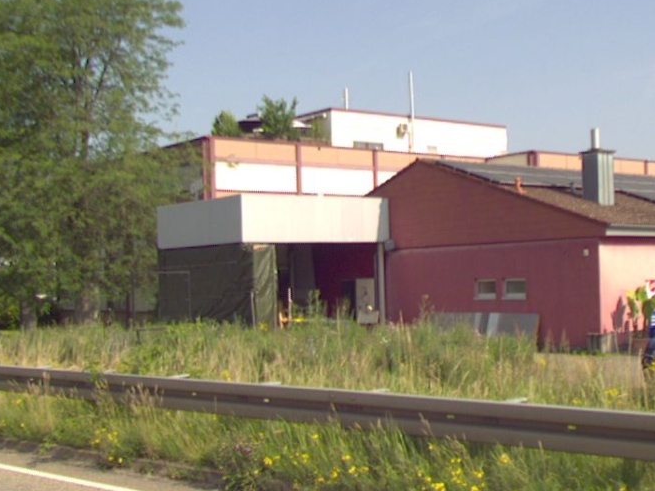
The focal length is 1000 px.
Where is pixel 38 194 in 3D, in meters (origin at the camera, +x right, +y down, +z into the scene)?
(-11.31, -1.91, 39.69)

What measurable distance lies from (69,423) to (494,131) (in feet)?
193

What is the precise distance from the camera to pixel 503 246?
30.9 meters

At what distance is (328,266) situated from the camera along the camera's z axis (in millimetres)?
38291

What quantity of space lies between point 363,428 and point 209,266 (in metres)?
26.4

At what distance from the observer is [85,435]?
32.6ft

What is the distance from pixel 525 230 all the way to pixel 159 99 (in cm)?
1923

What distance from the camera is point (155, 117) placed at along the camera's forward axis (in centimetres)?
4628

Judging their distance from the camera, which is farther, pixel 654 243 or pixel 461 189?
pixel 461 189

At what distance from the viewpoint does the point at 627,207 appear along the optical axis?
32.4 metres

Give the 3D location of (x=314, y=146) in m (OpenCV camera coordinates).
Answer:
(-0.67, -5.55, 58.36)

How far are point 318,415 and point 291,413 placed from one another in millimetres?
315

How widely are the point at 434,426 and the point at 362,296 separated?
96.4 feet

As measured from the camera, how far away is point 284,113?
185 feet

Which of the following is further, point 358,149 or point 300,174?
point 358,149

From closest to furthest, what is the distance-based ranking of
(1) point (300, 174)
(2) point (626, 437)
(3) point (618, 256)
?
(2) point (626, 437) → (3) point (618, 256) → (1) point (300, 174)

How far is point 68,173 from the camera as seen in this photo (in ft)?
125

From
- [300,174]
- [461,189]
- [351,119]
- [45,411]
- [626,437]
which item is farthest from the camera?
[351,119]

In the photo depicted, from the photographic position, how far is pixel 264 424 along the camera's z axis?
8731 mm

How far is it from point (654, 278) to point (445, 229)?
22.9ft

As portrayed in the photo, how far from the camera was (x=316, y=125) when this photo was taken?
60.1 metres

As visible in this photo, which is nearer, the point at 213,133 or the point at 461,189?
the point at 461,189

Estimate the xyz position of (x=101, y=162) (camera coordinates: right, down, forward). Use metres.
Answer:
(-8.76, -3.11, 39.27)
